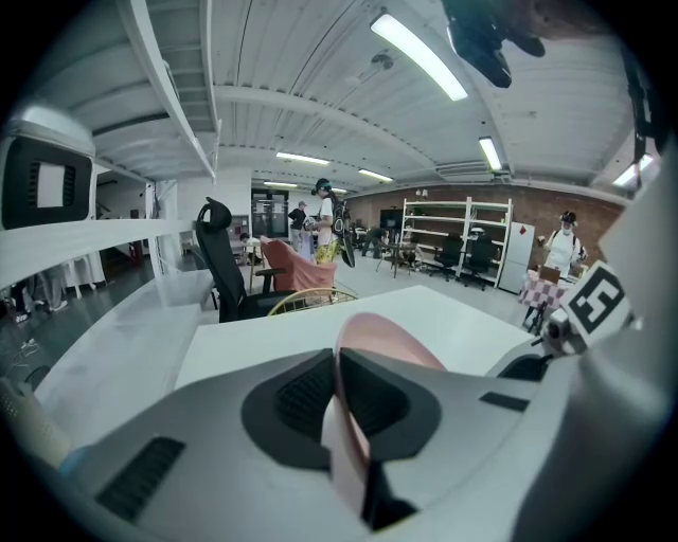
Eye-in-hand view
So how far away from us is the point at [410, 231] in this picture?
About 479.4 cm from the camera.
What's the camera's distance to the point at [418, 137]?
Depth: 237.8 cm.
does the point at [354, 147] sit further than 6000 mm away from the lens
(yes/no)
no
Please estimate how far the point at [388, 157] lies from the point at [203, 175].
It's about 407.4 cm.
